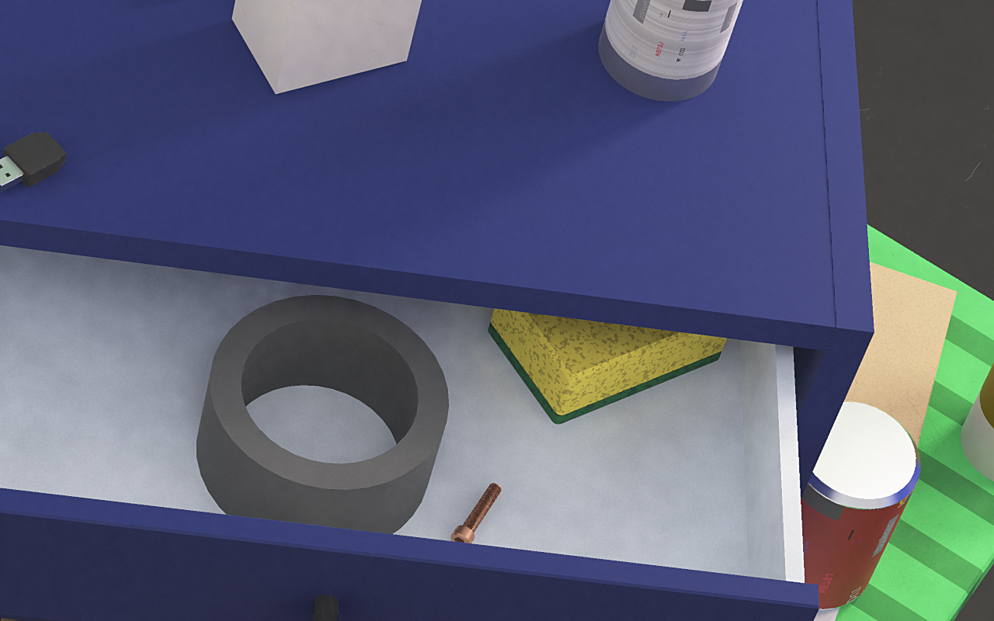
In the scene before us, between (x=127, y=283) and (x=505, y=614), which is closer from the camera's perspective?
(x=505, y=614)

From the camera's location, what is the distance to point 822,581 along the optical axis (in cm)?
200.4

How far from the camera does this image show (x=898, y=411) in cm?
210.3

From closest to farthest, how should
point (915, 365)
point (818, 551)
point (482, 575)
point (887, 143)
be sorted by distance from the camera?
point (482, 575) → point (818, 551) → point (915, 365) → point (887, 143)

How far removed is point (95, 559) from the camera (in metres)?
1.429

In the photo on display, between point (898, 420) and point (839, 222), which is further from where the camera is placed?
point (898, 420)

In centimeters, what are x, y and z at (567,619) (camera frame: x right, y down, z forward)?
(2.9, 12.7, 145.9)

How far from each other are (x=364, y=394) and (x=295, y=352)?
3.9 cm

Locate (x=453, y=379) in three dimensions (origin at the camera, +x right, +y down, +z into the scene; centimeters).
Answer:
(-2.0, 3.1, 157.9)

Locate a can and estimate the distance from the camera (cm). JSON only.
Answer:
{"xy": [855, 501], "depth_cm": 194.7}

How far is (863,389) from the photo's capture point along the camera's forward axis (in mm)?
2108

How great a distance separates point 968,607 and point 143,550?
5.470ft

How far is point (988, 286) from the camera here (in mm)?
3221

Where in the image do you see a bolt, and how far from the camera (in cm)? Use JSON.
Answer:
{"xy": [476, 515], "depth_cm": 152.7}

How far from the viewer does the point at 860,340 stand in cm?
152.5

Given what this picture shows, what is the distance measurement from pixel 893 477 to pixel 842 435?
3.7 centimetres

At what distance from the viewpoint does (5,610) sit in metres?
1.459

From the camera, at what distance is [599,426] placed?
157.8 centimetres

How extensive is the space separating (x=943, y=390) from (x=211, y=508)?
75.0cm
